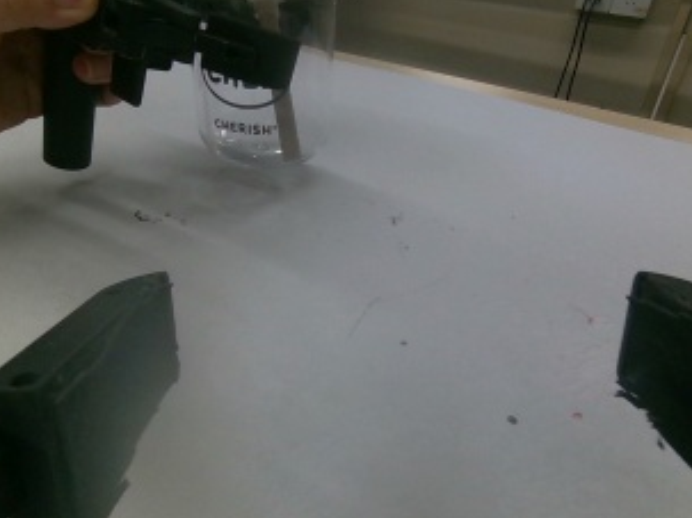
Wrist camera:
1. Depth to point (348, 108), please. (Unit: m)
0.391
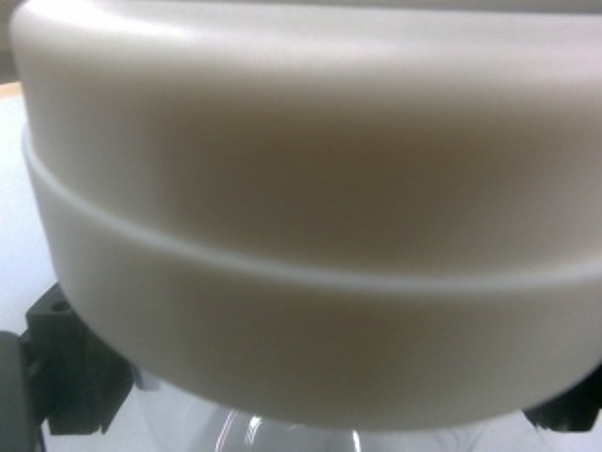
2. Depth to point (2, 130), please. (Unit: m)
0.274
